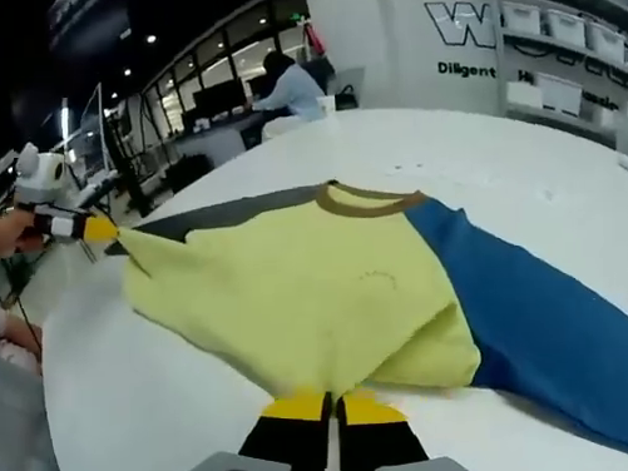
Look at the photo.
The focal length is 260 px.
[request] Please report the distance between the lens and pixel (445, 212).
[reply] around 25.3 cm
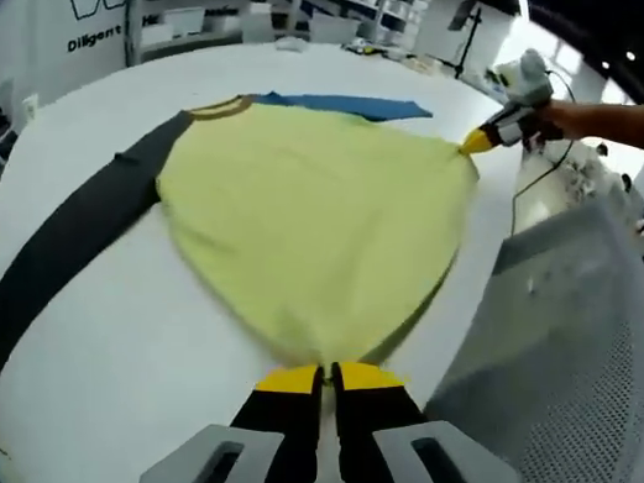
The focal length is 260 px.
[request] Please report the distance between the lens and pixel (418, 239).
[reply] around 23.7 cm
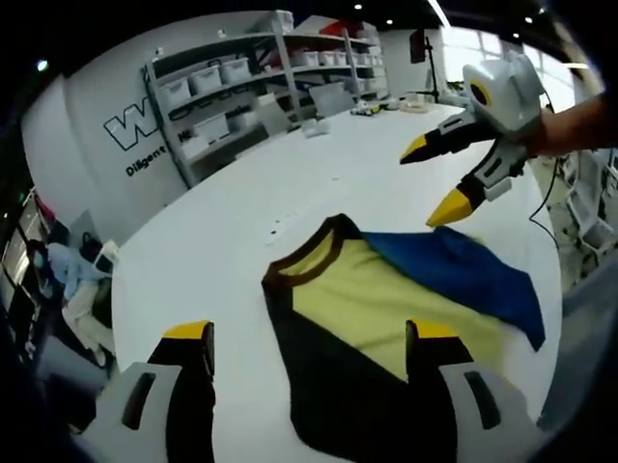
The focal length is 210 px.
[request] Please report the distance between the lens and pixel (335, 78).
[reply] around 306.6 cm
